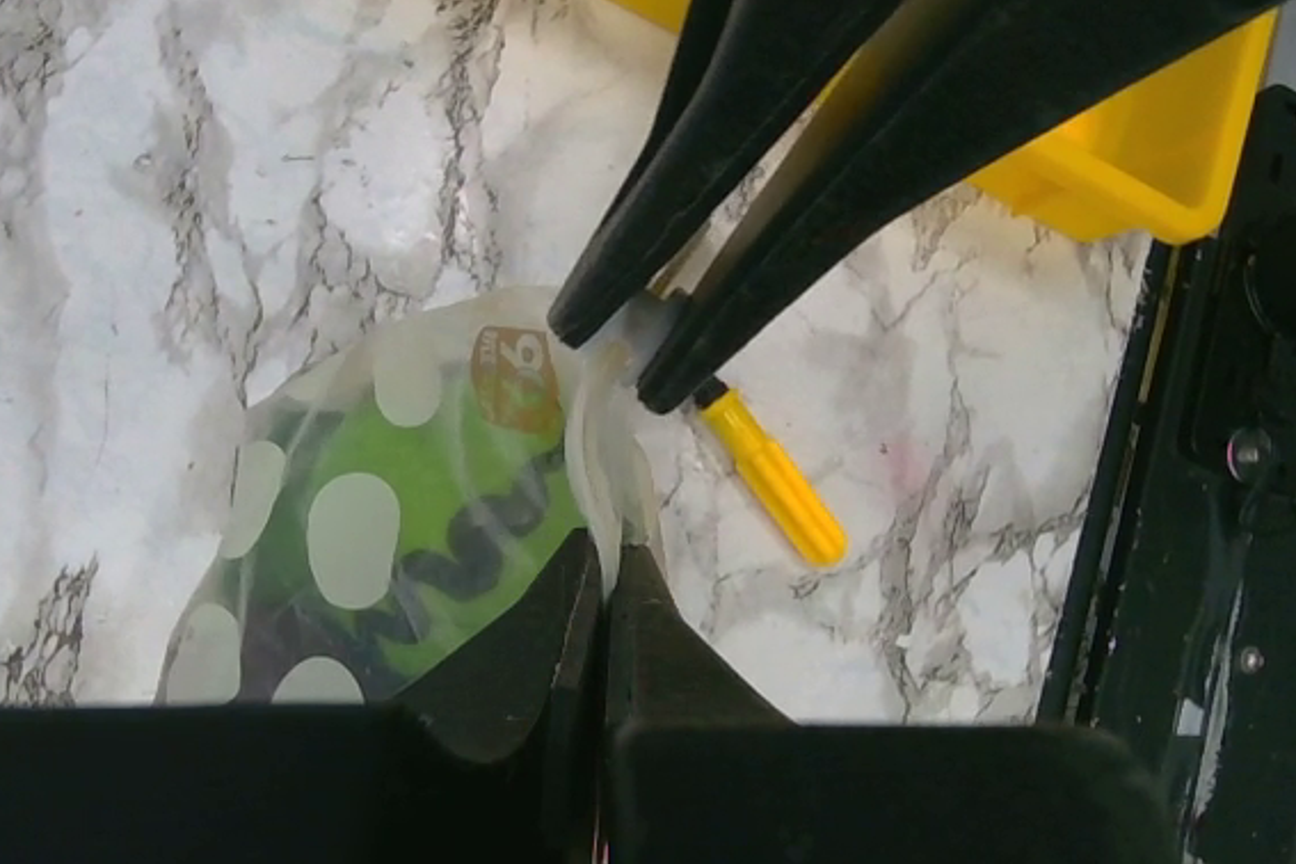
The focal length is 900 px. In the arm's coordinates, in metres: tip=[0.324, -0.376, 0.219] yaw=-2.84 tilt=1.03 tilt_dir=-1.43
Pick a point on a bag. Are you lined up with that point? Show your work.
Bag: at (421, 472)
Going straight down, the gripper lands at: (500, 574)
Error right in the image: about -0.030 m
Error up in the image: about 0.020 m
Image right, in the arm's axes = (cos(yaw), sin(yaw)) = (cos(-2.84), sin(-2.84)) = (-0.955, -0.297)
Image up, in the arm's axes = (-sin(yaw), cos(yaw)) = (0.297, -0.955)
Move = error right * image right + error up * image up = -0.030 * (-0.955, -0.297) + 0.020 * (0.297, -0.955) = (0.035, -0.010) m
Target = tip + move = (0.324, -0.376) + (0.035, -0.010) = (0.359, -0.386) m
Length of the move = sqrt(0.035^2 + (-0.010)^2) = 0.036 m
Lined up (within 0.02 m)? 0.036 >= 0.02, so no
